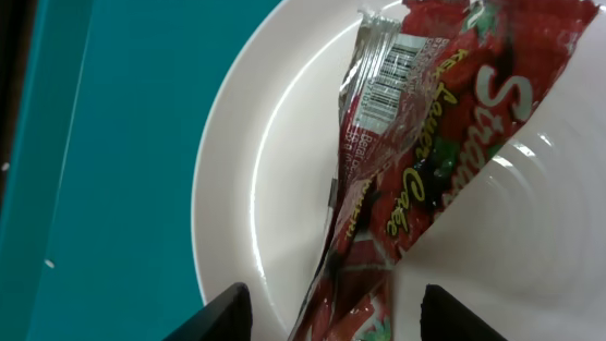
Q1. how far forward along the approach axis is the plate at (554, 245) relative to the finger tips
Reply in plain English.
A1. Measured along the approach axis, the fingertips are short of the plate at (554, 245) by 2.0 cm.

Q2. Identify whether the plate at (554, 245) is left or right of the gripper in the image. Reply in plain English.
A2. The side of the gripper that the plate at (554, 245) is on is the right.

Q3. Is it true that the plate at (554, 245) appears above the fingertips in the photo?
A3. Yes.

